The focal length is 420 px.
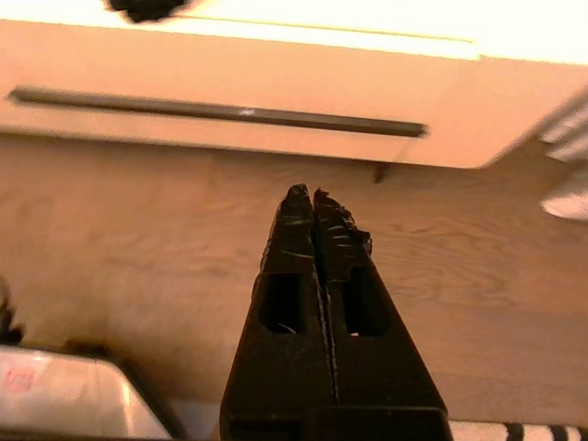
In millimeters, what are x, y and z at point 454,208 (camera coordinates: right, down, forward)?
(319, -23, 856)

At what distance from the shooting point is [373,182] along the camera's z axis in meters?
0.865

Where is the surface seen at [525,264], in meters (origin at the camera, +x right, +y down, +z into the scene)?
(0.448, 0.086, 0.831)

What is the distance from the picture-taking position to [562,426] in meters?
0.747

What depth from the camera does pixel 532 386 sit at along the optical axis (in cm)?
76.6

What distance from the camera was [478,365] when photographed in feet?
2.538

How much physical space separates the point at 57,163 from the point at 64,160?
1.4 cm

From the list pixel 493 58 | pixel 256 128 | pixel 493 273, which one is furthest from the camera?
pixel 493 273

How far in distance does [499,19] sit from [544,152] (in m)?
0.536

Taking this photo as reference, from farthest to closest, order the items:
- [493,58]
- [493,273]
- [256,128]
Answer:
[493,273] > [256,128] > [493,58]

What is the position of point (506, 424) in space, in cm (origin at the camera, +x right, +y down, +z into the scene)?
(37.2, 35.8, 74.4)

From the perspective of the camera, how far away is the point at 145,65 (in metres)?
0.509

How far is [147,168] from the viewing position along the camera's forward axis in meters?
0.854

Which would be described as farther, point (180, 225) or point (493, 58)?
point (180, 225)

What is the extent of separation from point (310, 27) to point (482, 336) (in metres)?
0.633

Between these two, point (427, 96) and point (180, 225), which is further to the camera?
point (180, 225)

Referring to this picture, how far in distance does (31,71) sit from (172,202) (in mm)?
355

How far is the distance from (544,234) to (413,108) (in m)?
0.475

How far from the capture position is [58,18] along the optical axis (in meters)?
0.439

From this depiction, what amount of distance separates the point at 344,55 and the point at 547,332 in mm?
658

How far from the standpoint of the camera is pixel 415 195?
861 millimetres

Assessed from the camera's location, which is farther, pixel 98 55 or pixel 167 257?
pixel 167 257

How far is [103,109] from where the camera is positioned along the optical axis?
23.05 inches
